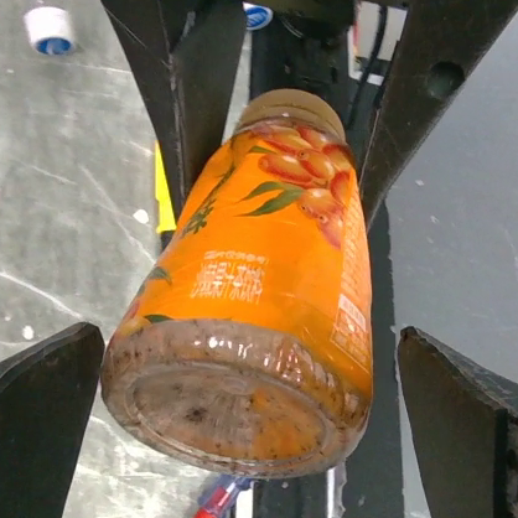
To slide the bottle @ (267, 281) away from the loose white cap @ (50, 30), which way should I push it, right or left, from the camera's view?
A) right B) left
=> A
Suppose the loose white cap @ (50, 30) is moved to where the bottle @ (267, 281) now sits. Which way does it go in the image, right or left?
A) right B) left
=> A
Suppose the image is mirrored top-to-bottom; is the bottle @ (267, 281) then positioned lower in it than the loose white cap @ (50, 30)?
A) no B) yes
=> A
